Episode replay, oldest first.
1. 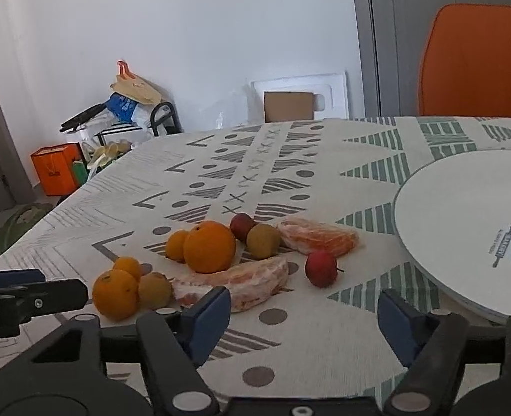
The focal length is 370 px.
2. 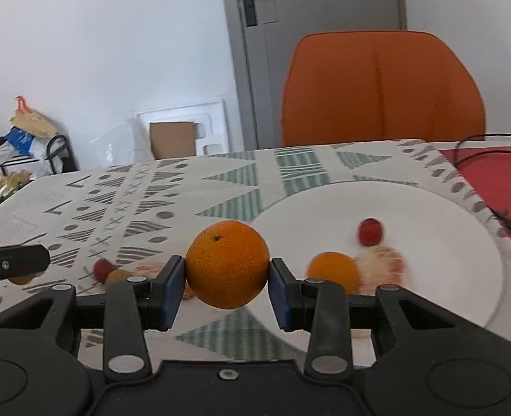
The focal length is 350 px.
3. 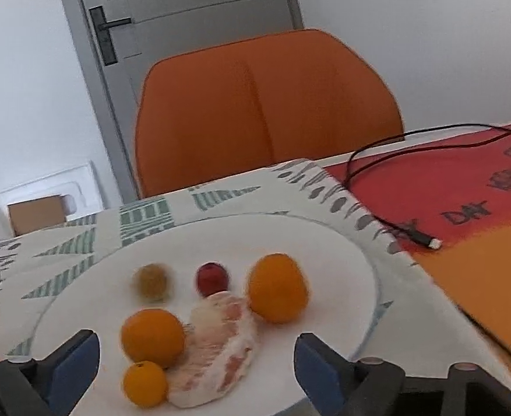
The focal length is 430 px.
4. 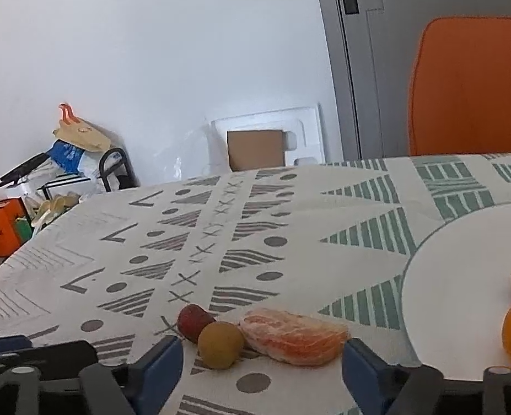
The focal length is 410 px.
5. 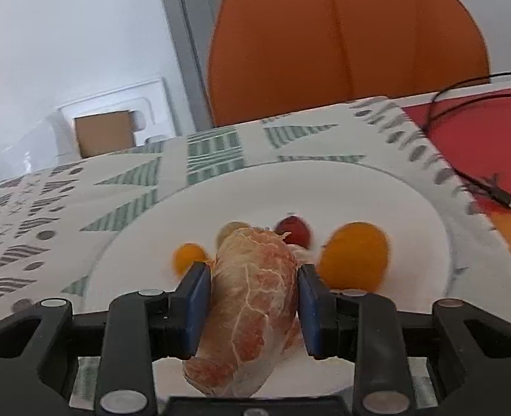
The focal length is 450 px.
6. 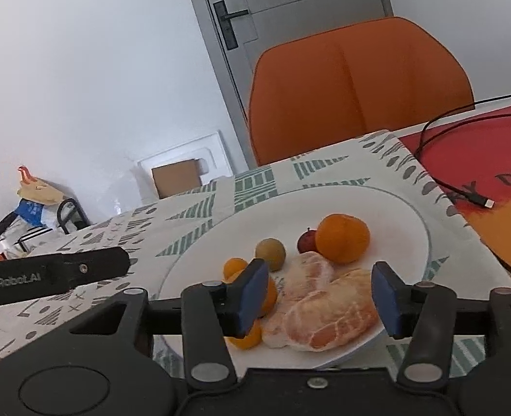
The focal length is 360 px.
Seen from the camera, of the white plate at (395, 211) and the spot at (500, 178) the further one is the spot at (500, 178).
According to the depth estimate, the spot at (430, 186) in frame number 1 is 269 mm from the camera.
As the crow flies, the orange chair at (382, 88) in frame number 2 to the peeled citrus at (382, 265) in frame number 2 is 586 mm.
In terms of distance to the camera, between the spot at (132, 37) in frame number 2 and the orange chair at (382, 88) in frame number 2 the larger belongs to the spot at (132, 37) in frame number 2.
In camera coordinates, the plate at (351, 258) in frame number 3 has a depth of 250 mm.
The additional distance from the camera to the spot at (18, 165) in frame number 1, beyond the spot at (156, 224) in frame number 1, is 1983 mm.
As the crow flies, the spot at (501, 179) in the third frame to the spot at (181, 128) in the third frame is 495 mm.
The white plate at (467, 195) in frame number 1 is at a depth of 268 mm.
